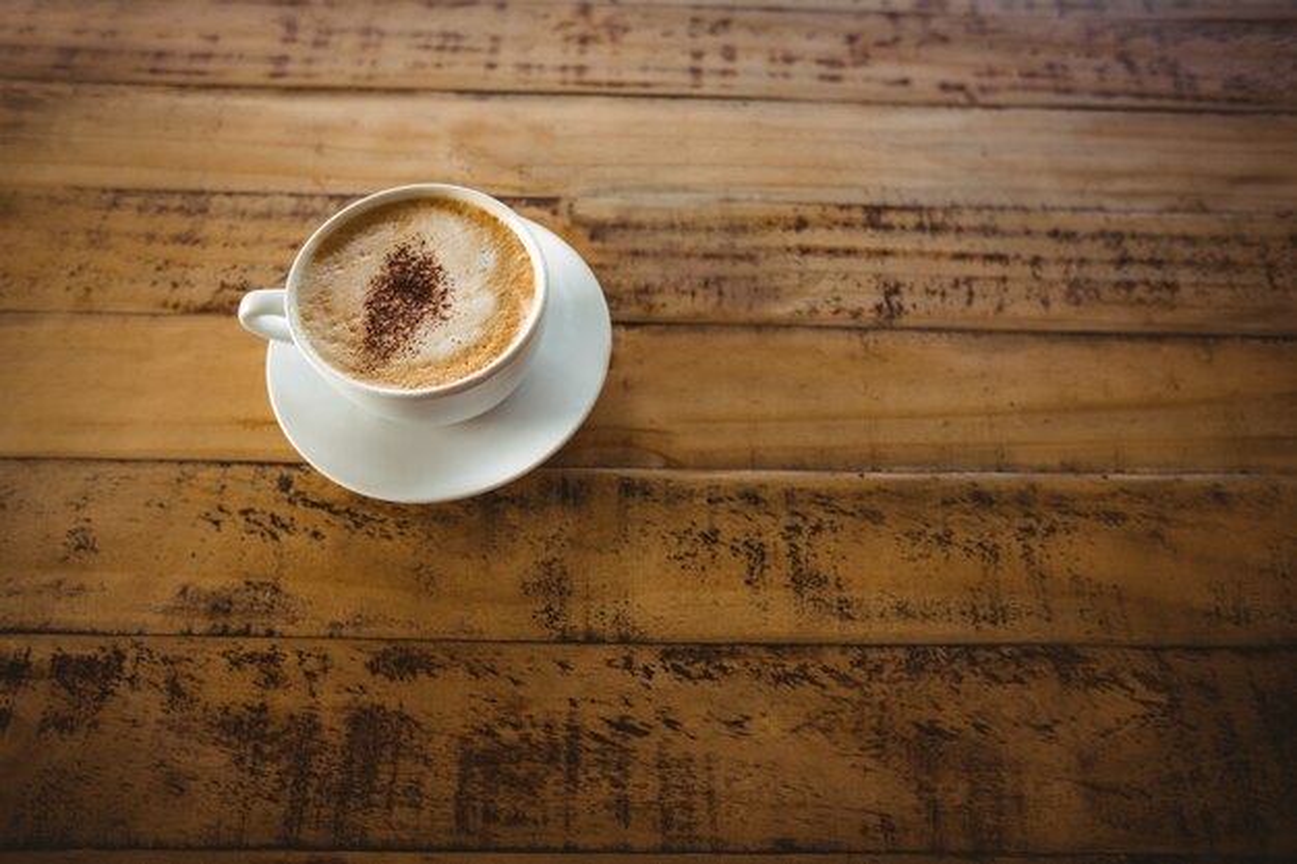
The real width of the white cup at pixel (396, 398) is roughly 9.5 centimetres.
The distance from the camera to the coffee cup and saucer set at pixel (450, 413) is 46.4 centimetres.
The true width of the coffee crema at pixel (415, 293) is 9.9 centimetres.
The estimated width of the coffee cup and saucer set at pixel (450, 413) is 13.9 centimetres.
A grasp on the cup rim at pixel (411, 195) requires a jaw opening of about 11.4 centimetres.
